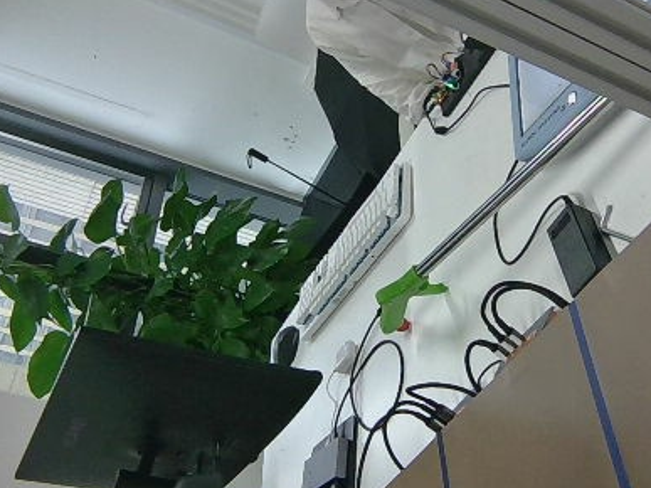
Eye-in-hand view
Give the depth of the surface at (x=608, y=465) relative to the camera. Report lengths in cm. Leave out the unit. 59.6
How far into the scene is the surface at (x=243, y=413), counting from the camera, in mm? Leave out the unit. 1106
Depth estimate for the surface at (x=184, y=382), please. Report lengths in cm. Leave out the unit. 104.3
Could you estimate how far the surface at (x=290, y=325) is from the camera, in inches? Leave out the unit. 66.1
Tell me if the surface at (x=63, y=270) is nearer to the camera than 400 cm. yep
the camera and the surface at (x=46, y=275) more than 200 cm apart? yep
